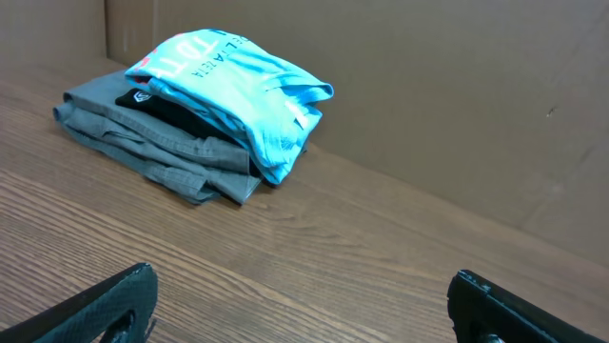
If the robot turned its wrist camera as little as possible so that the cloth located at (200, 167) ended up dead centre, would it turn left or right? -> left
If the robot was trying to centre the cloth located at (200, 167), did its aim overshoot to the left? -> no
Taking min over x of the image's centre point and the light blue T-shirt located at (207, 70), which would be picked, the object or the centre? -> the object
